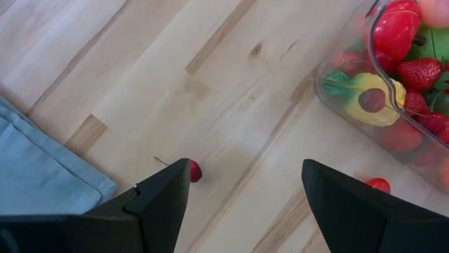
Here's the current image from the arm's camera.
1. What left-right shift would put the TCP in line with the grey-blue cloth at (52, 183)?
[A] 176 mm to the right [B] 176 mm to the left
B
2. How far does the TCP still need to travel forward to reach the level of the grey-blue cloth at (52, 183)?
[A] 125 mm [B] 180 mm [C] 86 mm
C
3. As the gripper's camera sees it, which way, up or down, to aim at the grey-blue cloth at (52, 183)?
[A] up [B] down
B
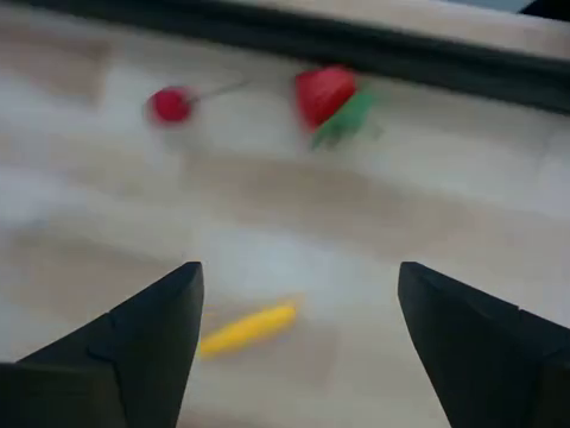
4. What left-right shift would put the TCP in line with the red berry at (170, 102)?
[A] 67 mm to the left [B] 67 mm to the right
A
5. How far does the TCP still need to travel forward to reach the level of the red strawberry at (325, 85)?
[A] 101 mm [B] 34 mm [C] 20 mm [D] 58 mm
A
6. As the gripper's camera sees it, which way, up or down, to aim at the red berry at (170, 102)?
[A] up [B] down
A
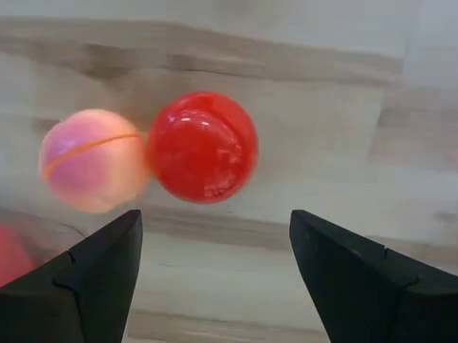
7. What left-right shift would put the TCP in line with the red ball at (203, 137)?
7 mm to the left.
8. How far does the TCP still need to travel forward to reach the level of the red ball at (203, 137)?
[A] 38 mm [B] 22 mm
A
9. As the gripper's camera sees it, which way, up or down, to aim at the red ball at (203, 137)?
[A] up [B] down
A
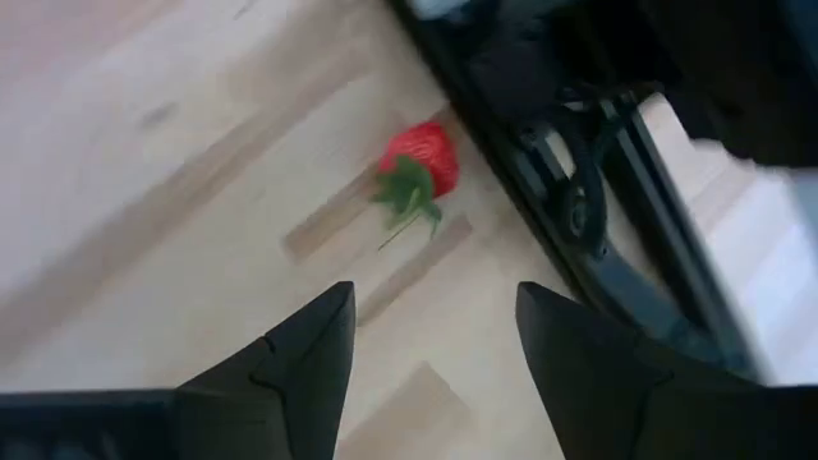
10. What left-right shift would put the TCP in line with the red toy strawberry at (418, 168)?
6 mm to the left.
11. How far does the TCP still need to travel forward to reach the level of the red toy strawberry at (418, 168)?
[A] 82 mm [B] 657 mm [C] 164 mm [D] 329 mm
A
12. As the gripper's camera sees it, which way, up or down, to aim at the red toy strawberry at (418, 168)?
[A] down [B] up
B
